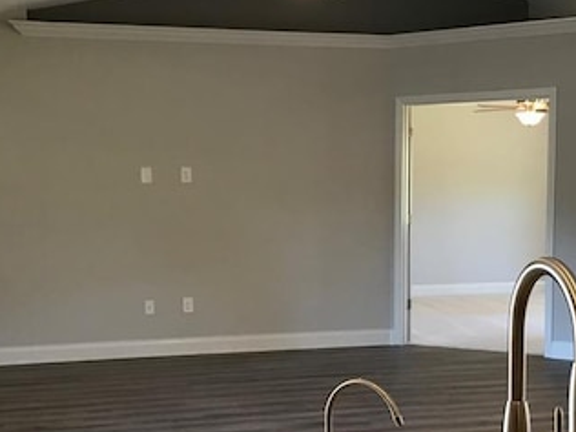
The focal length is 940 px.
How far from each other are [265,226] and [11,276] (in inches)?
76.0

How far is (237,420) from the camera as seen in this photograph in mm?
5270

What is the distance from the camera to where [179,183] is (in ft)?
23.7

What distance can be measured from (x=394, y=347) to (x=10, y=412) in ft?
10.3

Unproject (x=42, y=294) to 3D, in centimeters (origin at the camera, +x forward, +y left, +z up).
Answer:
(703, 182, -59)

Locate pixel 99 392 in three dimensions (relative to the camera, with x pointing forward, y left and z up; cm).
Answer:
(599, 121, -113)

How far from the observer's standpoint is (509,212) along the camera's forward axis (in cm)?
1077

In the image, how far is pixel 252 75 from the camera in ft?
24.1

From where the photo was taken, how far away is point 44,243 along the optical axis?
7.04 metres

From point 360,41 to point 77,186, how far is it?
2441 millimetres

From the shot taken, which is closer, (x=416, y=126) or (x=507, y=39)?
(x=507, y=39)

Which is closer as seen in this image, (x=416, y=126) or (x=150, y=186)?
(x=150, y=186)

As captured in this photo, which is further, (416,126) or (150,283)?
(416,126)

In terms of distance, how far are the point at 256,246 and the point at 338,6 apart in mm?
2023

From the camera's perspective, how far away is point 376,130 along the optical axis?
24.7 ft

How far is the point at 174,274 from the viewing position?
725cm

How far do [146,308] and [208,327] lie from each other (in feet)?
1.64

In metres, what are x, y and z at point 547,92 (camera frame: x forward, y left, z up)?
(6.83, -1.89, 0.90)

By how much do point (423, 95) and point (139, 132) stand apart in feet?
7.24

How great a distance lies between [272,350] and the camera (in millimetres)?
7355

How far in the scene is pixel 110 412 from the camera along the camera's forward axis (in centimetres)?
547
